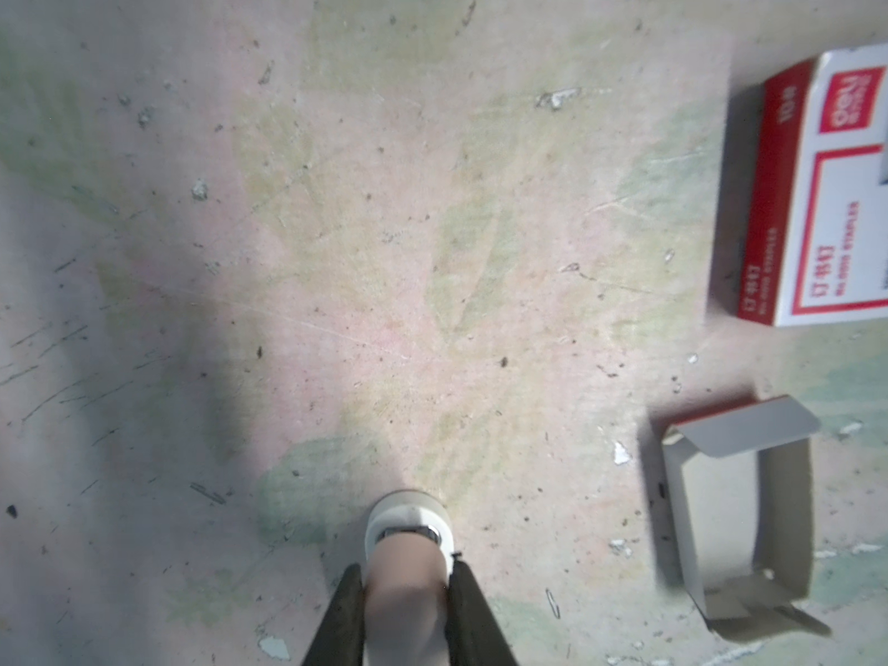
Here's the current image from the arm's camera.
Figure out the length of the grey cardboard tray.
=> close to 64 millimeters
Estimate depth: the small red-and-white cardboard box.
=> It's 76 millimeters away.
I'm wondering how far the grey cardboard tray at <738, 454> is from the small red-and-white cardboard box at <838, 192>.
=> The distance is about 58 millimeters.
